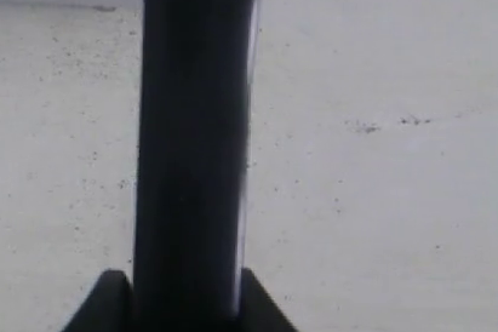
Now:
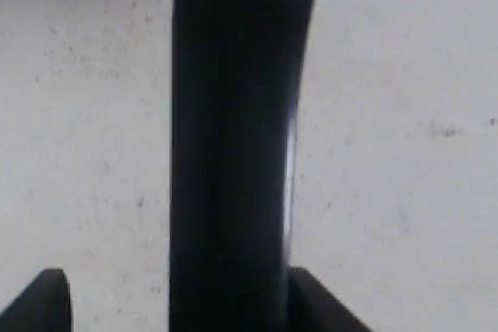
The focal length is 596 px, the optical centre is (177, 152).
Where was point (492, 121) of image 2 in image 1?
[403, 120]
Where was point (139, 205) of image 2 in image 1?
[121, 187]
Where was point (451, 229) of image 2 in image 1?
[374, 211]
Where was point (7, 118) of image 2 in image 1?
[15, 111]
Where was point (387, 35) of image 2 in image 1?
[319, 52]
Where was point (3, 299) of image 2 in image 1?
[2, 267]
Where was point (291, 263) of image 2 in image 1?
[245, 238]
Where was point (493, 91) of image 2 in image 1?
[403, 98]
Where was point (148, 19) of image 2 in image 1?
[132, 34]
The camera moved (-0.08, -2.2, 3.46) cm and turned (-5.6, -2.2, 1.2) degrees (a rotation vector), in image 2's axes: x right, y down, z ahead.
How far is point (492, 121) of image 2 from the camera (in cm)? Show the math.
Match in image 1: (403, 120)
Lens distortion: small
Without the rotation = (403, 120) rotated by (5.6, 2.2, -1.2) degrees = (431, 55)
Shift in y = 55 - 121 = -66 px
Pixels from centre = 55 - 152 = -97 px
Depth = (focal length * move down - pixels from centre * move ahead) / shift = (596 * (-2.2) - (-97) * 3.46) / (-66) = (-1311.2 - (-335.62)) / (-66) = -975.58 / (-66) = 14.8 cm
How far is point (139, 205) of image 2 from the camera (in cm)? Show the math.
Match in image 1: (121, 187)
Lens distortion: small
Without the rotation = (121, 187) rotated by (5.6, 2.2, -1.2) degrees = (144, 130)
Shift in y = 130 - 205 = -75 px
Pixels from centre = 130 - 152 = -22 px
Depth = (focal length * move down - pixels from centre * move ahead) / shift = (596 * (-2.2) - (-22) * 3.46) / (-75) = (-1311.2 - (-76.12)) / (-75) = -1235.08 / (-75) = 16.5 cm
